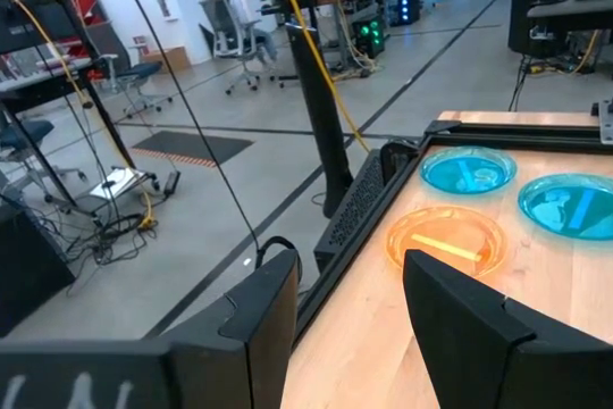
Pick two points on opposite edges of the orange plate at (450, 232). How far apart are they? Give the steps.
Physical span ≈ 15.6 cm
Opposite edges: (389, 232), (506, 246)
Apparent span = sqrt((506 - 389)^2 + (246 - 232)^2) = 118 px
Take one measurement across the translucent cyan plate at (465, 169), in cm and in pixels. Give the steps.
Physical span ≈ 15.3 cm
Opposite edges: (421, 170), (515, 170)
Apparent span = 515 - 421 = 94 px
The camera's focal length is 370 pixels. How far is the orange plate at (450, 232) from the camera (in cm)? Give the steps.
Depth = focal length * physical span / apparent span = 370 * 15.6 / 118 = 48.9 cm
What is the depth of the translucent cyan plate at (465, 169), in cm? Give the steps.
Depth = focal length * physical span / apparent span = 370 * 15.3 / 94 = 60.2 cm
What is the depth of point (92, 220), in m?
2.555
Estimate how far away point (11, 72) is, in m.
2.196
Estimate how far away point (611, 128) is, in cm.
62.6
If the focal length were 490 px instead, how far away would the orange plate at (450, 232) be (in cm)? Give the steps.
Depth = focal length * physical span / apparent span = 490 * 15.6 / 118 = 64.8 cm
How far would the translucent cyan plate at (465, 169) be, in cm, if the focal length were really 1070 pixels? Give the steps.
Depth = focal length * physical span / apparent span = 1070 * 15.3 / 94 = 174.2 cm
